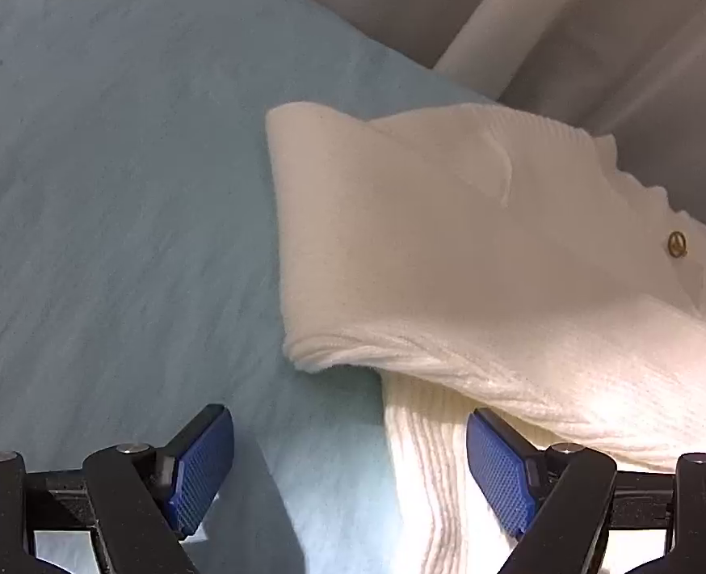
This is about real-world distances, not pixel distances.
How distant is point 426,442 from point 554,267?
79 mm

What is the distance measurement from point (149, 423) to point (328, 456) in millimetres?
53

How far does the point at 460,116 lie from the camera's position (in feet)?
0.99

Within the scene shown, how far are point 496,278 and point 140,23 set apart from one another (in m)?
0.21

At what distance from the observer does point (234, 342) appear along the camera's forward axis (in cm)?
18.1

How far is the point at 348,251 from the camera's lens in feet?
0.56

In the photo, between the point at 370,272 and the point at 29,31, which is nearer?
the point at 370,272

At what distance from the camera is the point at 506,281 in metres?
0.19

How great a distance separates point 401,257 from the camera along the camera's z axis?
17.6 cm

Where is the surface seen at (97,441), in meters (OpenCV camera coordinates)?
(-0.068, 0.041, 0.145)

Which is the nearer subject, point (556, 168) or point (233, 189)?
point (233, 189)

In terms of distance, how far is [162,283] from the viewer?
183 mm

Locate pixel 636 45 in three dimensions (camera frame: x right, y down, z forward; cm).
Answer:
(21.2, -17.7, 38.2)

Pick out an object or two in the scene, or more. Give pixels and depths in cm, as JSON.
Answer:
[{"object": "small gold button", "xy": [677, 246], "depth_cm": 33.3}, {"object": "light blue bedsheet", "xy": [23, 193], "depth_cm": 17.9}, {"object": "white ribbed knit sweater", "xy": [515, 298], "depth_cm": 18.7}]

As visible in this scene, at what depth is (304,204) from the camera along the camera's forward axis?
0.18 m

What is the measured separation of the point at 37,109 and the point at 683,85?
17.06 inches

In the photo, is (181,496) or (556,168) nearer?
(181,496)

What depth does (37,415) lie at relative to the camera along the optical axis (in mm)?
141
